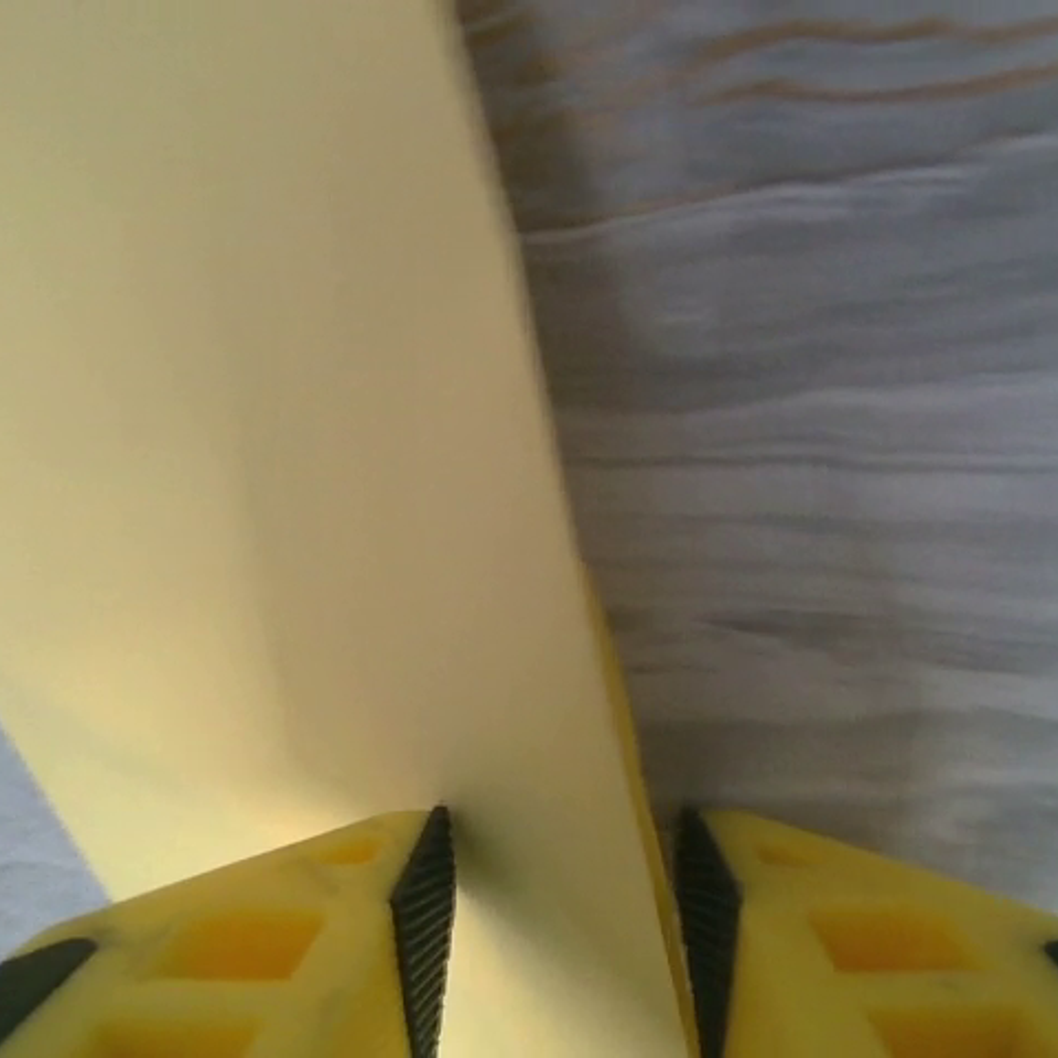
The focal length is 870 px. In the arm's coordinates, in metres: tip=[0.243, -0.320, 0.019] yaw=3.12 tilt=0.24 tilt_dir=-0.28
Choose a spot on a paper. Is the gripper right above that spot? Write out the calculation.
Paper: pixel (195, 424)
Going straight down, the gripper lands at: (569, 850)
Offset right in the image ≈ -0.039 m
Offset up in the image ≈ 0.044 m
Image right, in the arm's axes = (cos(yaw), sin(yaw)) = (cos(3.12), sin(3.12)) = (-1.000, 0.022)
Image up, in the arm's axes = (-sin(yaw), cos(yaw)) = (-0.022, -1.000)
Move = offset right × image right + offset up × image up = -0.039 × (-1.000, 0.022) + 0.044 × (-0.022, -1.000) = (0.038, -0.045) m
Target = tip + move = (0.243, -0.320) + (0.038, -0.045) = (0.281, -0.365) m
Distance to move = √(0.038² + (-0.045)²) = 0.059 m
Lined up (within 0.02 m)? 0.059 ≥ 0.02, so no
